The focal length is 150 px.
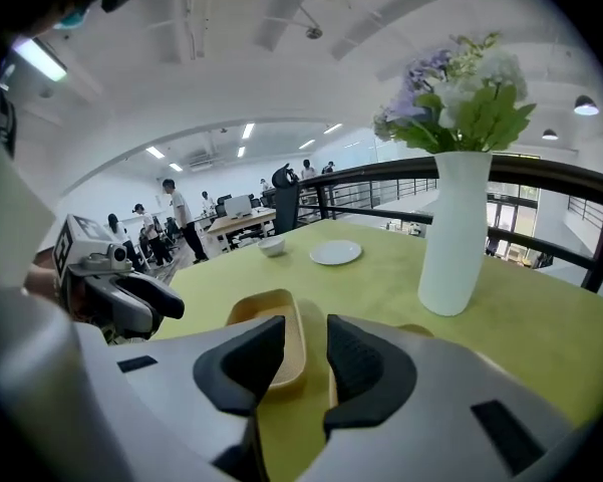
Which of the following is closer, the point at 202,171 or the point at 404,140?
the point at 404,140

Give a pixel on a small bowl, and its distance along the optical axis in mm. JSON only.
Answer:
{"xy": [272, 246], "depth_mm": 489}

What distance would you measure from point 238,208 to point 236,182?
3.66 meters

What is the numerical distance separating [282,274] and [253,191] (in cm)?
510.2

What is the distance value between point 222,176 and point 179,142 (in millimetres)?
1753

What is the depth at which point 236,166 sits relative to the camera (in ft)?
15.10

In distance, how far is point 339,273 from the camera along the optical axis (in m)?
0.35

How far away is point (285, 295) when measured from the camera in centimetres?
26.9

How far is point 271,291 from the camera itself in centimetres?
27.2

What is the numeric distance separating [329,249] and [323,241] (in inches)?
3.23

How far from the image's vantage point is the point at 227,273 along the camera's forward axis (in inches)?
18.25

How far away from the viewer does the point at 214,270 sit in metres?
0.50

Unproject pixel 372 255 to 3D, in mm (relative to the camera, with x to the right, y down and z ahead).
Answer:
(194, 40, 388)

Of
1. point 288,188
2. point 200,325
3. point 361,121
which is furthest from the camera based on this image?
point 361,121

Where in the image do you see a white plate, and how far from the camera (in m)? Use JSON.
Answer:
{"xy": [334, 252], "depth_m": 0.444}

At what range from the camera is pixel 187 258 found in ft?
9.96

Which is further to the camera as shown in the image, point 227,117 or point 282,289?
point 227,117

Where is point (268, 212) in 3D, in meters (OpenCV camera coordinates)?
(-0.378, -0.326, 1.691)

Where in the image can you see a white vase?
(455,233)

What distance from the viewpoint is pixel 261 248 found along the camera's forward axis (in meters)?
0.50
